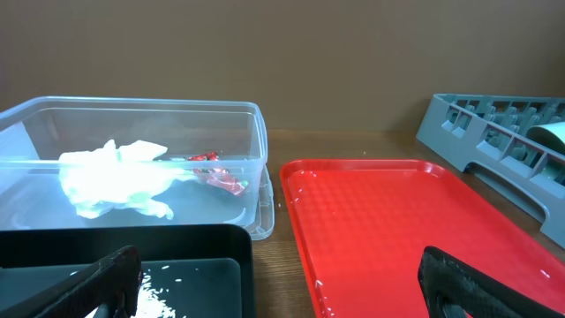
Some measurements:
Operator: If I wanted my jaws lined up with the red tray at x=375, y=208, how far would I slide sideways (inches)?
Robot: 5.2 in right
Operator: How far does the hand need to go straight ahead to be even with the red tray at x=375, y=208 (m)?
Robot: about 0.264 m
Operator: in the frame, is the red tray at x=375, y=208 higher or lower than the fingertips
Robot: higher
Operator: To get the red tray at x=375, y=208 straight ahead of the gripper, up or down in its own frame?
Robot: down
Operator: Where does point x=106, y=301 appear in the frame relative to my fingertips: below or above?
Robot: below
